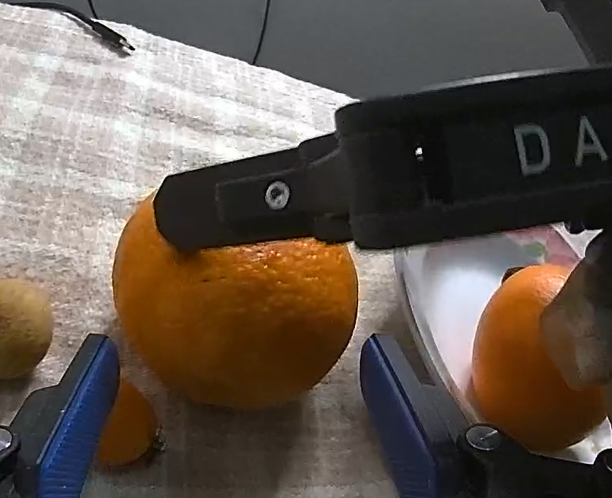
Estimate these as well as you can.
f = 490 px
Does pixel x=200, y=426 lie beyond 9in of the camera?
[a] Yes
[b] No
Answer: b
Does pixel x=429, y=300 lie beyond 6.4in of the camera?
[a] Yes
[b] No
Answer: a
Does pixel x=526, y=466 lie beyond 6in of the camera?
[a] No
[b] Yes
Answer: a
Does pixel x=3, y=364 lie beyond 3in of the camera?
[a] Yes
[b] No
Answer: a
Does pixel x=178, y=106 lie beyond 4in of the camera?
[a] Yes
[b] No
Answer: a
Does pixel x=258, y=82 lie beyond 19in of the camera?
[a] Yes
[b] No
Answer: b
